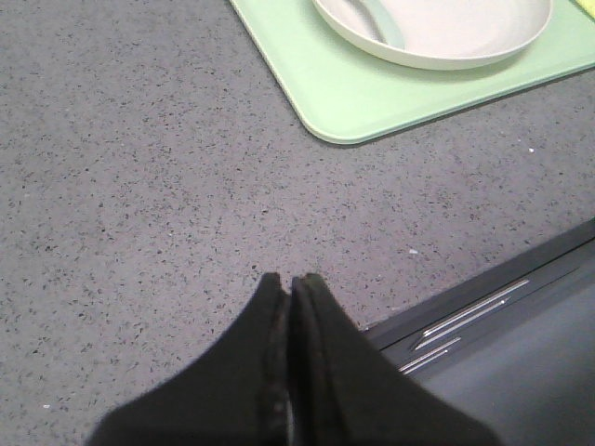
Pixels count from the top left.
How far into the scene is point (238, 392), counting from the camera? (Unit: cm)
7 centimetres or so.
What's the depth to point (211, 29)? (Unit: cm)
Somewhere near 41 centimetres.
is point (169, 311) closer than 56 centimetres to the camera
yes
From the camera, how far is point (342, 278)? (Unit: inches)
Somewhere near 11 inches.
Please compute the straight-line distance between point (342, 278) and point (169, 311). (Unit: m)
That's roughly 0.10 metres.
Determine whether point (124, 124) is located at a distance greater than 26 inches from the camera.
no
